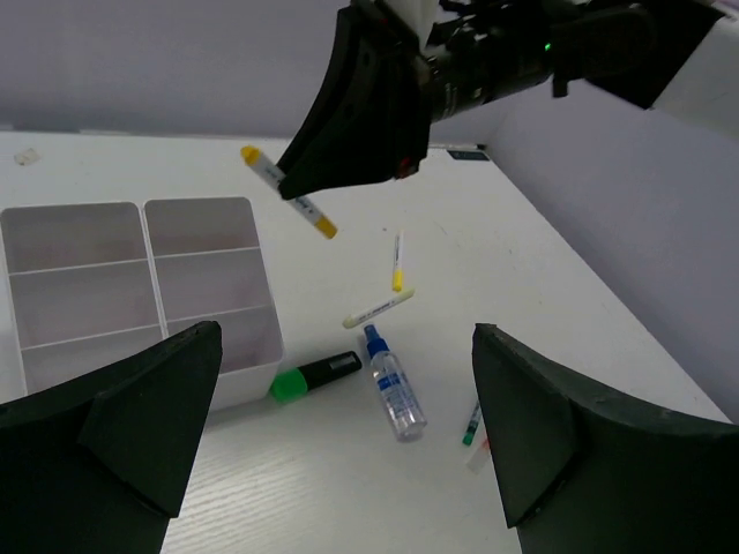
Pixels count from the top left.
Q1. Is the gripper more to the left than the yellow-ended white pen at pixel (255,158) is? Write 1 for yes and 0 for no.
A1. 0

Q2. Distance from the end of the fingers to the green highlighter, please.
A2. 317 mm

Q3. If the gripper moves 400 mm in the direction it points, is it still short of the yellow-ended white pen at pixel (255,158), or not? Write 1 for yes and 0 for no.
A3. 0

